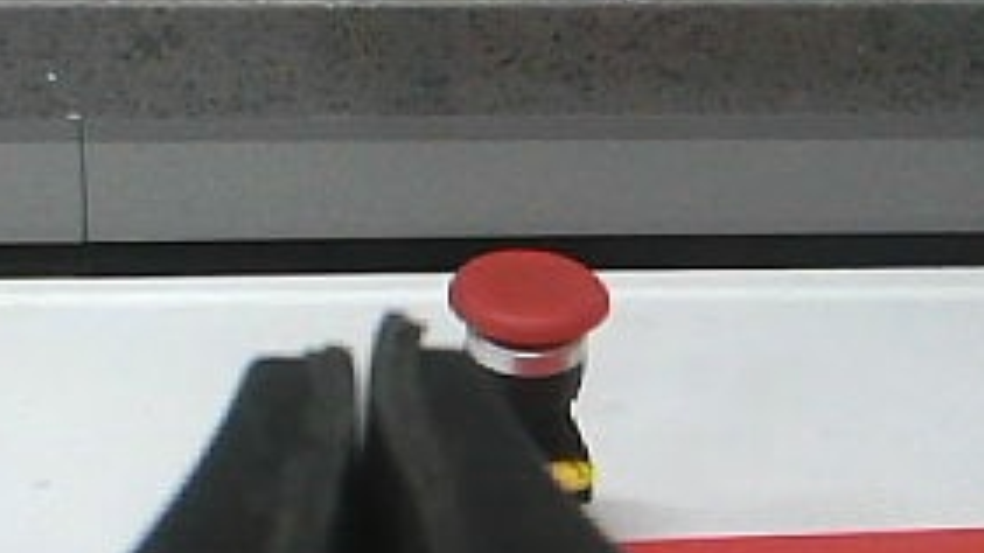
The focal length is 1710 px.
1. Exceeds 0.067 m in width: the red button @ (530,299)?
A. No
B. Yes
A
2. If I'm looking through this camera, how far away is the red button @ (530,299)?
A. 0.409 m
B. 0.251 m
A
